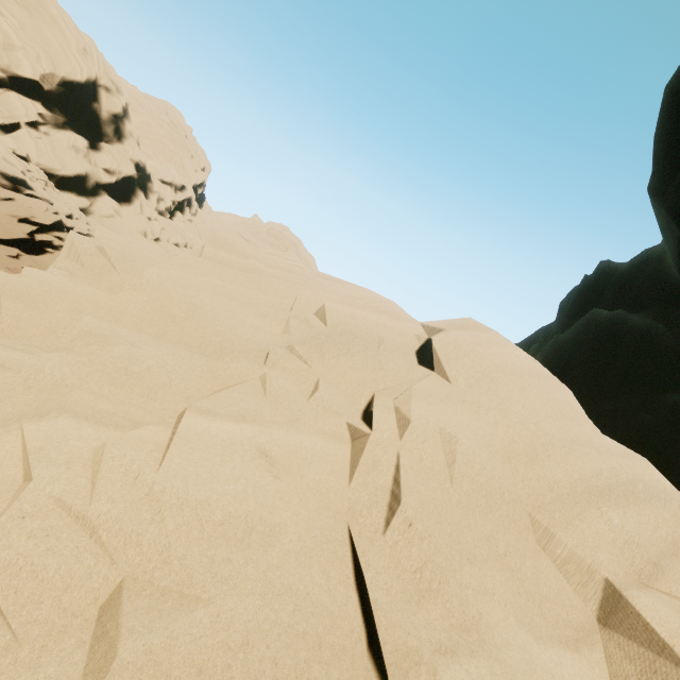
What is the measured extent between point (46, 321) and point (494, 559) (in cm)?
484

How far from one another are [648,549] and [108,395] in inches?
170

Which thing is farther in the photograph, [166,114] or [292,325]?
[166,114]

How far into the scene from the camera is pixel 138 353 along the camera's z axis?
3002 millimetres

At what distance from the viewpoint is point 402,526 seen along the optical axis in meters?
2.18

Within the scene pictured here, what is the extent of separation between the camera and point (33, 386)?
2502 millimetres

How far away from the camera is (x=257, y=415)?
2814 millimetres

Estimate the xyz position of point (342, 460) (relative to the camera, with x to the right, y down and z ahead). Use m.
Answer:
(0.02, 0.98, 2.76)

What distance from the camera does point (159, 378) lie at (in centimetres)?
294

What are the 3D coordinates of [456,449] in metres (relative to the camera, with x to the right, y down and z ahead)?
(0.92, 0.87, 2.69)

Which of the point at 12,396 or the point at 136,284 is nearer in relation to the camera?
the point at 12,396

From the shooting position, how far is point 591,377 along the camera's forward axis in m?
11.1

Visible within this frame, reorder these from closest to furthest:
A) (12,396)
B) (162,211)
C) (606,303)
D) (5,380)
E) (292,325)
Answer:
(12,396)
(5,380)
(292,325)
(606,303)
(162,211)

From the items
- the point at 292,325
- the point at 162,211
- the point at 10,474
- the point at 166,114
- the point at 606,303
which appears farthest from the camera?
the point at 166,114

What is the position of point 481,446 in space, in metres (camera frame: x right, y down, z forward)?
(1.18, 0.89, 2.83)

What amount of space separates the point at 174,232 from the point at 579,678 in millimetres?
43723

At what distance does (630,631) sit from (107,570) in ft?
10.9

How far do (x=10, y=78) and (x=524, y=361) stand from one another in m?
29.2

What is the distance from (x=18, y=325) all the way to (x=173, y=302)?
1486 millimetres

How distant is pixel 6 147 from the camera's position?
18.1 m

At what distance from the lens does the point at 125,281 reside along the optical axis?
4.58 meters

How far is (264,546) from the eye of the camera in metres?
1.91

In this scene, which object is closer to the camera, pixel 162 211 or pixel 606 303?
pixel 606 303
